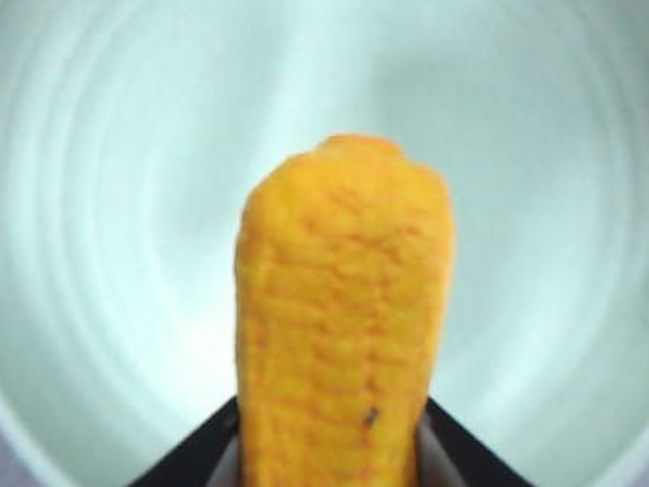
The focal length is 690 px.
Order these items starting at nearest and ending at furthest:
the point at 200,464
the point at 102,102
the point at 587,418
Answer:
the point at 200,464 → the point at 102,102 → the point at 587,418

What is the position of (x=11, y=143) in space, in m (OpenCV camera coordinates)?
(-0.077, -0.025, 0.174)

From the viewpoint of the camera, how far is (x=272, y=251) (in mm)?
99

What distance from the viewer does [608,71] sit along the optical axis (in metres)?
0.19

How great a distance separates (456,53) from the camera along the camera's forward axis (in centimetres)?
18.8

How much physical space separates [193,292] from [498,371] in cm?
9.4

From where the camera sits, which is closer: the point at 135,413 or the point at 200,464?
the point at 200,464

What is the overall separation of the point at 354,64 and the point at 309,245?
10.2 centimetres

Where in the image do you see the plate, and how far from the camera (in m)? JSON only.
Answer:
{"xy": [563, 113], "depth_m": 0.192}

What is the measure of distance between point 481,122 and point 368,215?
10.5 cm

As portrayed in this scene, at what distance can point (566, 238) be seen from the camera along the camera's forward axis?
7.91 inches

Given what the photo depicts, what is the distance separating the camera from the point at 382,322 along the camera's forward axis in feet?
0.33

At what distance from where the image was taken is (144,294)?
0.20 meters

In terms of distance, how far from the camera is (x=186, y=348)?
0.20 meters

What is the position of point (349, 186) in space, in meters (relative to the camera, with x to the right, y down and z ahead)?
(0.004, -0.008, 0.100)

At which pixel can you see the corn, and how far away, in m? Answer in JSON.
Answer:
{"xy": [339, 376], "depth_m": 0.098}

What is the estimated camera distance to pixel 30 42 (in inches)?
6.56

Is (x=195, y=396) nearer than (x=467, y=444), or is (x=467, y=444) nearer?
(x=467, y=444)

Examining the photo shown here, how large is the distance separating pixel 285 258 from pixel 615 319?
0.460 ft
